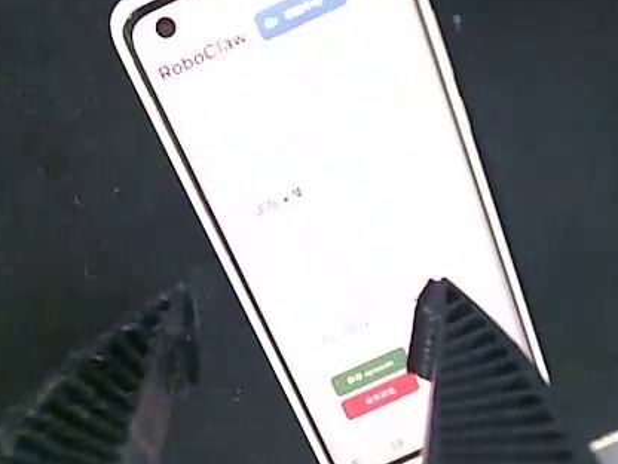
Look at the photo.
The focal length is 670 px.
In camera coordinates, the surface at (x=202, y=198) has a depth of 18.2 cm.
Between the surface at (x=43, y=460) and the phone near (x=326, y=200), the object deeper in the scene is the phone near (x=326, y=200).
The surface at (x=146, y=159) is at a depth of 17.6 cm.
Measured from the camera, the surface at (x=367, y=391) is 21.3 cm away.
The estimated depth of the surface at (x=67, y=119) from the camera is 16.8 cm.
